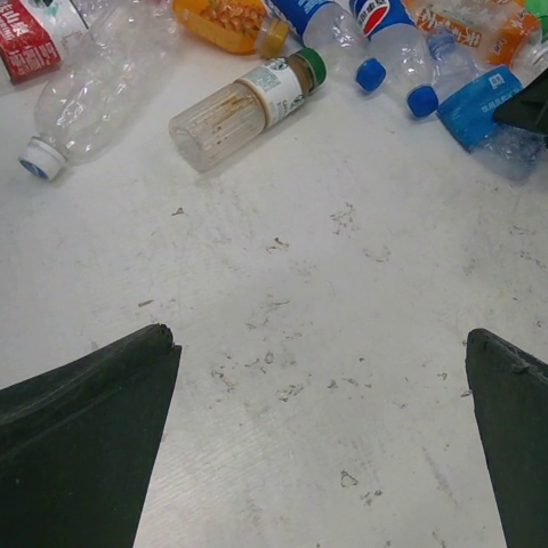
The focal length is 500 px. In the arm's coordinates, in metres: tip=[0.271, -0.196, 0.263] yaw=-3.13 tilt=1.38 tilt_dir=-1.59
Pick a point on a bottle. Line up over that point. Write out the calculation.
Bottle: at (211, 130)
Going straight down, the gripper lands at: (276, 458)
Error right in the picture ≈ -0.078 m
Error up in the picture ≈ 0.264 m
Picture right, in the arm's axes = (cos(yaw), sin(yaw)) = (cos(-3.13), sin(-3.13)) = (-1.000, -0.012)
Picture up, in the arm's axes = (-sin(yaw), cos(yaw)) = (0.012, -1.000)
Move = error right · picture right + error up · picture up = -0.078 · (-1.000, -0.012) + 0.264 · (0.012, -1.000) = (0.081, -0.263) m
Target = tip + move = (0.271, -0.196) + (0.081, -0.263) = (0.352, -0.459) m
Distance to move = √(0.081² + (-0.263)²) = 0.275 m
Lined up before moving (within 0.02 m)? 0.275 ≥ 0.02, so no
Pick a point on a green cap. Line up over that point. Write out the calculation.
Green cap: at (319, 73)
Going straight down, the gripper lands at: (276, 458)
Error right in the picture ≈ 0.016 m
Error up in the picture ≈ 0.365 m
Picture right, in the arm's axes = (cos(yaw), sin(yaw)) = (cos(-3.13), sin(-3.13)) = (-1.000, -0.012)
Picture up, in the arm's axes = (-sin(yaw), cos(yaw)) = (0.012, -1.000)
Move = error right · picture right + error up · picture up = 0.016 · (-1.000, -0.012) + 0.365 · (0.012, -1.000) = (-0.012, -0.365) m
Target = tip + move = (0.271, -0.196) + (-0.012, -0.365) = (0.259, -0.561) m
Distance to move = √((-0.012)² + (-0.365)²) = 0.365 m
Lined up before moving (within 0.02 m)? 0.365 ≥ 0.02, so no
